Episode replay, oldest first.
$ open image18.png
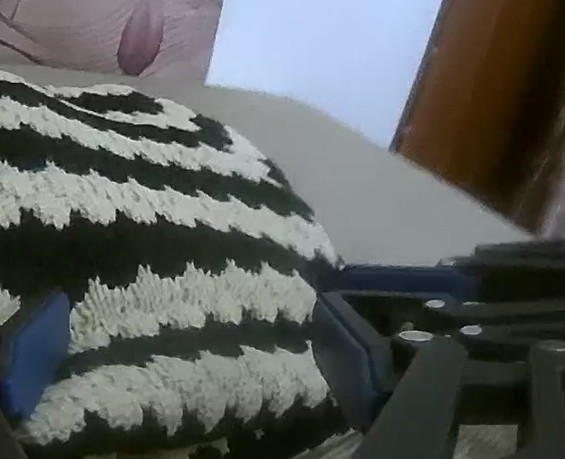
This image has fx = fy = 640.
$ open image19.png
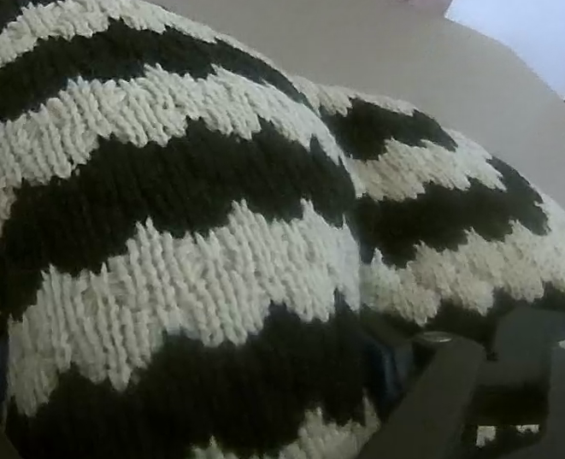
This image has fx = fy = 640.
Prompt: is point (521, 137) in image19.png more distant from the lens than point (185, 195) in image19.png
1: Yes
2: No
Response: 1

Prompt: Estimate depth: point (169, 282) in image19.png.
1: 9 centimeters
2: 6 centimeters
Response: 1

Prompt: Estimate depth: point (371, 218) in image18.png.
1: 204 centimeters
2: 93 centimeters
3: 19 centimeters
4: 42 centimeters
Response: 4

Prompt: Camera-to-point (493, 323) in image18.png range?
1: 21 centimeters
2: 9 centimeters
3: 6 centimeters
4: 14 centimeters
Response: 1

